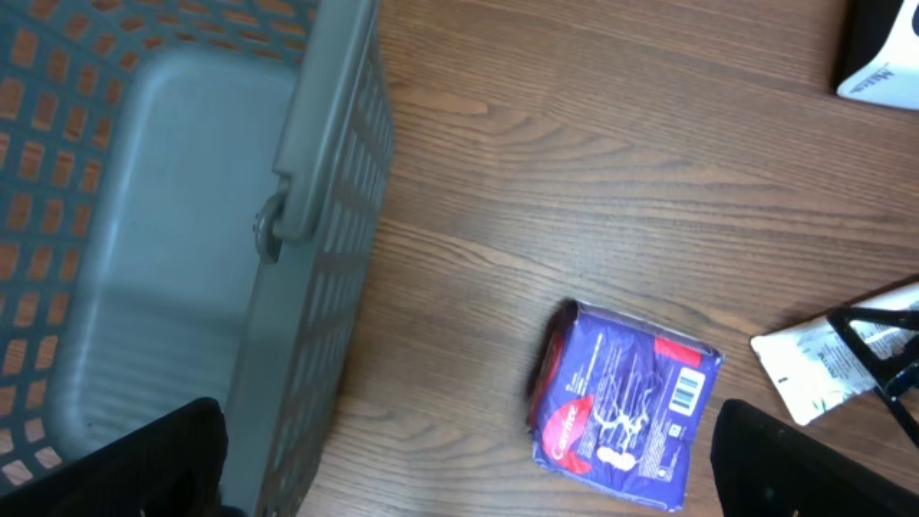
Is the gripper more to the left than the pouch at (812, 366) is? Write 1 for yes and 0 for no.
1

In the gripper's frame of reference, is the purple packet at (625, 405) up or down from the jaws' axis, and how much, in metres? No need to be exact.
0.18 down

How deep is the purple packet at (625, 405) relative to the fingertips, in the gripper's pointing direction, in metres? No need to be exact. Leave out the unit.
0.19

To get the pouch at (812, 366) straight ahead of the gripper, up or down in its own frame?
down

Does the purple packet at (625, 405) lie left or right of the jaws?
right

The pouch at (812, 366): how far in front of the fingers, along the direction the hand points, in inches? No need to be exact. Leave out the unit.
9

